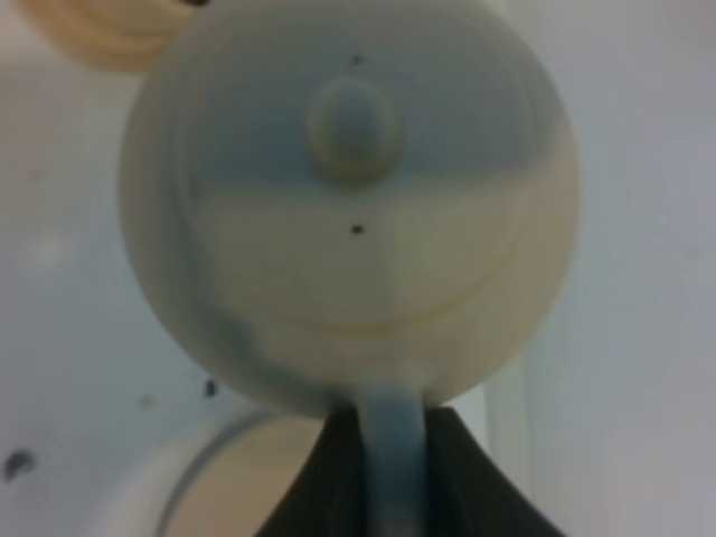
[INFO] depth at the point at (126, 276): 9.1 in
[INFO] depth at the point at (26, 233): 8.1 in
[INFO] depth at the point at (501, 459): 17.5 in
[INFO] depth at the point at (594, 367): 15.7 in
